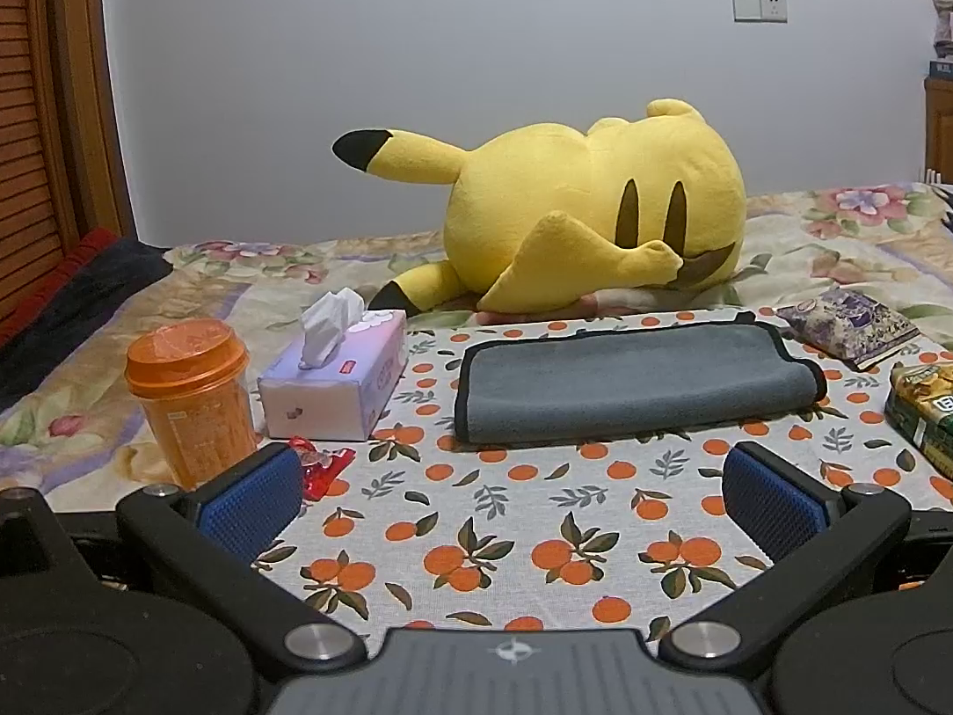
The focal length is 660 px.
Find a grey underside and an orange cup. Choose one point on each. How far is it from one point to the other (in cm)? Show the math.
Grey underside: at (606, 384), depth ≈ 54.3 cm
Orange cup: at (185, 368), depth ≈ 34.9 cm
Difference in the image plane ≈ 27.1 cm
Depth difference = 54.3 − 34.9 = 19.4 cm
Total distance = √(difference in the image plane² + depth difference²) = √(27.1² + 19.4²) = 33.3 cm
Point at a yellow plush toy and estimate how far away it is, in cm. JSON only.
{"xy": [556, 214], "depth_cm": 69.1}
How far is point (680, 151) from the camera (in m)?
0.78
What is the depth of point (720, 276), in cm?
81.3
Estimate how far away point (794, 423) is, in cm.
47.7
